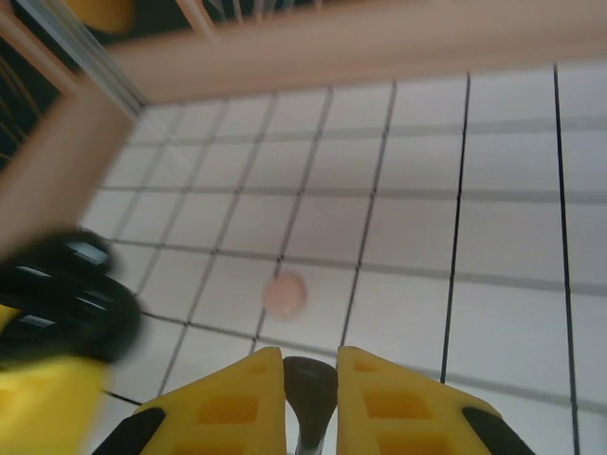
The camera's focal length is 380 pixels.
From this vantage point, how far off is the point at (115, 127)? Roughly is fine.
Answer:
about 0.77 metres
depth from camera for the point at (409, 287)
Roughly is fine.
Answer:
about 0.39 metres
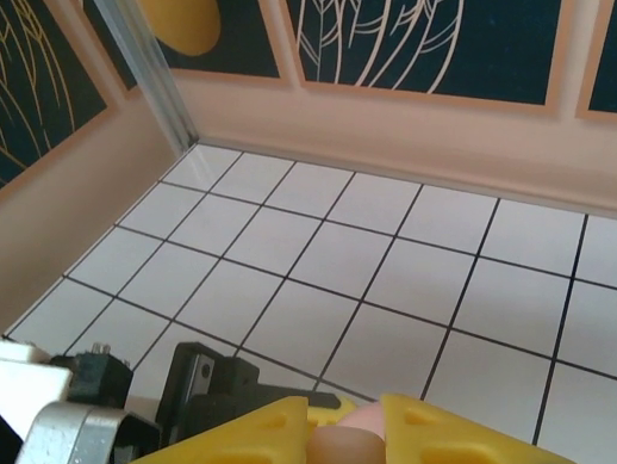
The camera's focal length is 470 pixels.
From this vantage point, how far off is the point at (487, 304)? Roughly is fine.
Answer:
about 0.47 metres
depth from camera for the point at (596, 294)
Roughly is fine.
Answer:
about 0.45 metres
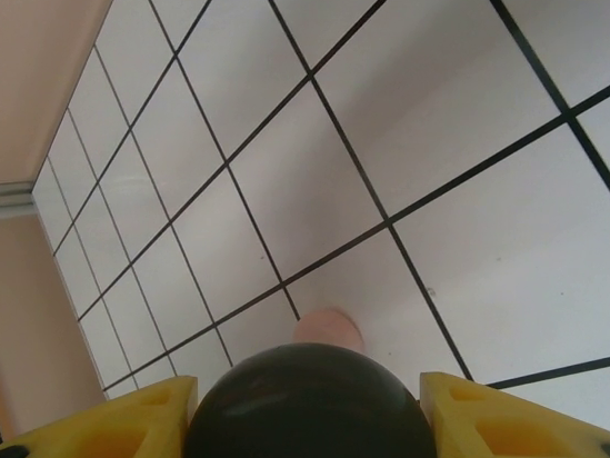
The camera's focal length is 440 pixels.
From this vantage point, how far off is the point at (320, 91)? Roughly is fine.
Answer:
about 0.26 metres
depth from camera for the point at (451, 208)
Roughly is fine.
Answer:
about 0.22 metres
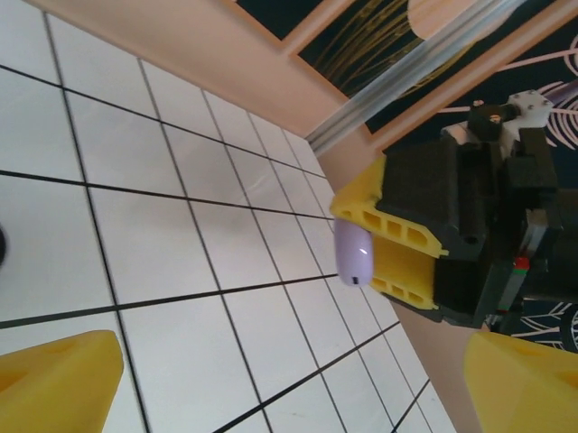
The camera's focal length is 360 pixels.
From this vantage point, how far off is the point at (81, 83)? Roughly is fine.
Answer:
about 0.32 metres
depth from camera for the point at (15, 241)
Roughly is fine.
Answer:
about 0.21 metres
